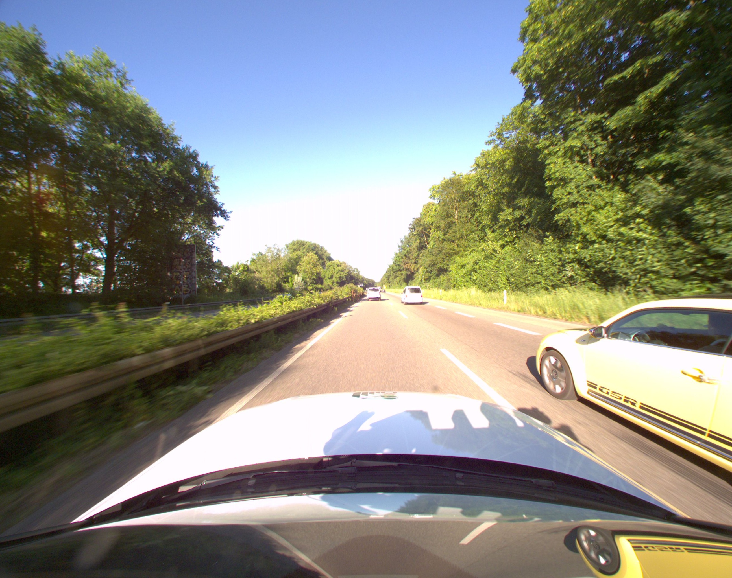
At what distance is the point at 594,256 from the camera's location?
564 inches

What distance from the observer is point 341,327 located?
1093 centimetres

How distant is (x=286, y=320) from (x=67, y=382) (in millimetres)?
6472

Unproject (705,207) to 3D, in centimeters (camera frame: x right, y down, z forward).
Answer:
(1087, -258, 892)

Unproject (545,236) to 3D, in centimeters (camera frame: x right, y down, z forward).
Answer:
(1331, -381, 2087)

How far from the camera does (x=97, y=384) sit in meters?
2.89

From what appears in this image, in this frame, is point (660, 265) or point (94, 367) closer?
point (94, 367)

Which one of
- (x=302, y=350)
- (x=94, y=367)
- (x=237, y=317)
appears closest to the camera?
(x=94, y=367)

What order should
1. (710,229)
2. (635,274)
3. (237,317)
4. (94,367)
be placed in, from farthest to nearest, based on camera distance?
(635,274) > (710,229) > (237,317) > (94,367)

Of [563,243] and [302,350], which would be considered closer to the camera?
[302,350]

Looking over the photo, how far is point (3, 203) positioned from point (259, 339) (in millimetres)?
16862

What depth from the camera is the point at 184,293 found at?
27.4 m

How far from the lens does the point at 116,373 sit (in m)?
3.19

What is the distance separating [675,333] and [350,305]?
23.3 meters

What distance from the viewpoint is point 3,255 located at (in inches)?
619

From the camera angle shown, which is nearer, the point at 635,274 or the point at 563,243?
the point at 635,274

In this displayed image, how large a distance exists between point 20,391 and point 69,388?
47cm

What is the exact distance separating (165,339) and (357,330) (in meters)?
6.85

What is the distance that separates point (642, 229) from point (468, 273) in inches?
776

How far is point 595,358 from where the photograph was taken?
3085mm

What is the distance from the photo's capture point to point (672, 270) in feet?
33.2

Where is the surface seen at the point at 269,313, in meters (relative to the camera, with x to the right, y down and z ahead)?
(-3.12, 0.78, 8.39)

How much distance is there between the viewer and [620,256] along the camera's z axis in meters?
12.4
